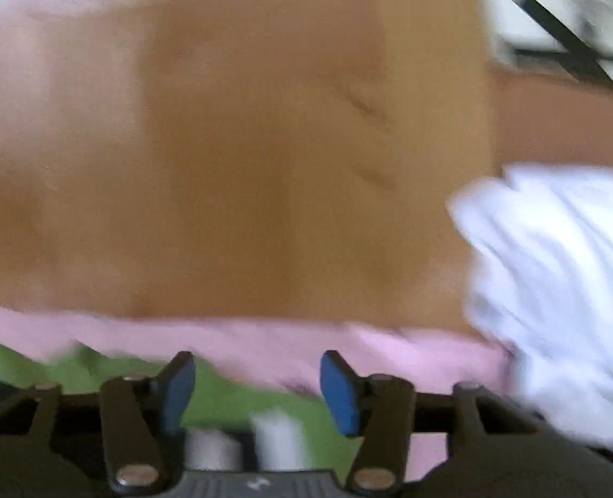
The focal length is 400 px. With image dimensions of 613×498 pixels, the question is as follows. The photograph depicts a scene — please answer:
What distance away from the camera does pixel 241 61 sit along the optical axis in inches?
13.19

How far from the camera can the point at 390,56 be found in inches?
12.61

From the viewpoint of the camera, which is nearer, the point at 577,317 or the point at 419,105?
the point at 577,317

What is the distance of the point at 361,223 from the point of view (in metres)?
0.37

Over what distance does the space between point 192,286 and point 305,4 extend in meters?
0.30

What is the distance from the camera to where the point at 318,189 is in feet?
1.20

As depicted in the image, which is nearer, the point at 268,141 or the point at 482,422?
the point at 482,422

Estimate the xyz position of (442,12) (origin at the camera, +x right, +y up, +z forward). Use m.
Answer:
(0.126, 0.210, 0.300)

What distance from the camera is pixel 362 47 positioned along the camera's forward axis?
12.64 inches

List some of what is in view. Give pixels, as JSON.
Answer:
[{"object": "green garment", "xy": [93, 372]}]

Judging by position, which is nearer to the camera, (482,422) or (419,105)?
(482,422)

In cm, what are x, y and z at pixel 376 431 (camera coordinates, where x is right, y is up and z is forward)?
(1.4, -3.5, 7.1)

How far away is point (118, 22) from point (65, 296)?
0.33 metres

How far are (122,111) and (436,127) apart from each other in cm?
29.8

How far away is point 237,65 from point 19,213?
12.48 inches

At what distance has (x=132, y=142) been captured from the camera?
1.202 ft

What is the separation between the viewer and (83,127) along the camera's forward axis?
361 mm

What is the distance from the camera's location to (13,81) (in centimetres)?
33.7
